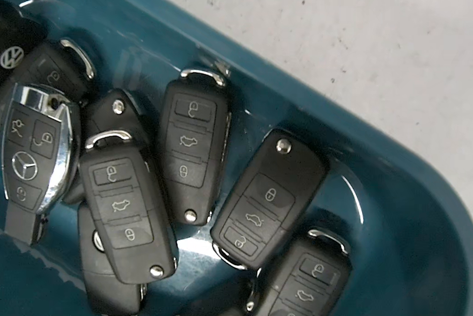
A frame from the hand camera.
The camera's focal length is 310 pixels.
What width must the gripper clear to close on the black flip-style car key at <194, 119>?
0.032 m
